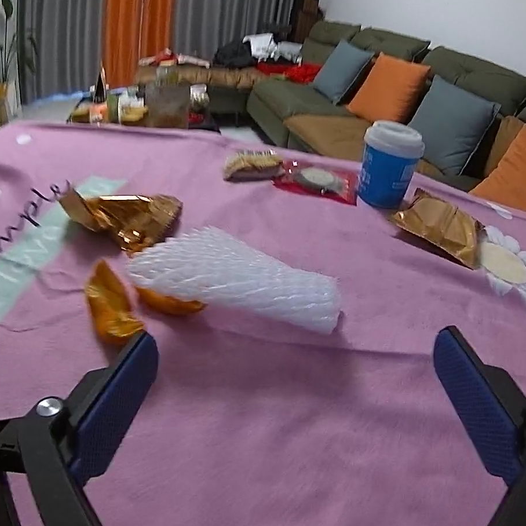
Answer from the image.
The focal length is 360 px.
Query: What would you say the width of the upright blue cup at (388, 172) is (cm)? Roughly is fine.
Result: 5 cm
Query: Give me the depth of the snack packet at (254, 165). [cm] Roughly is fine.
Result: 35 cm
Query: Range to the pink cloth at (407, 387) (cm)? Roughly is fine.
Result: 18 cm
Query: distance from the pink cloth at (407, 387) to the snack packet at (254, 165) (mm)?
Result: 252 mm
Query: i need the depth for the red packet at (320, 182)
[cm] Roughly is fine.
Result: 36 cm
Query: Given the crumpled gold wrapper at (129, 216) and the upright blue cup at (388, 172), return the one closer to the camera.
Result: the crumpled gold wrapper
